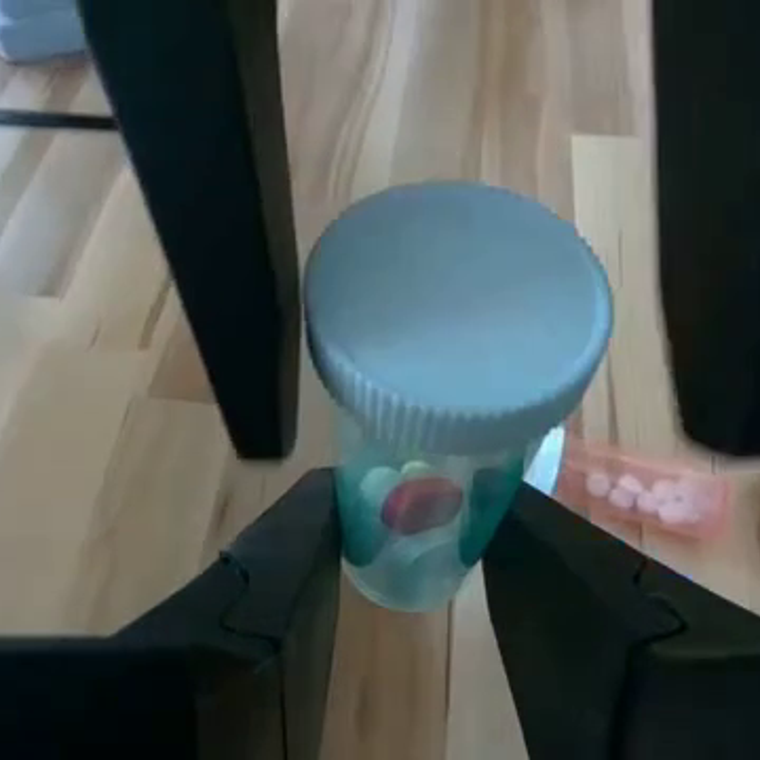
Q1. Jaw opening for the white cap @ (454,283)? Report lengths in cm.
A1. 2.9

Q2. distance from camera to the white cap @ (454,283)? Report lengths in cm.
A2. 6.7

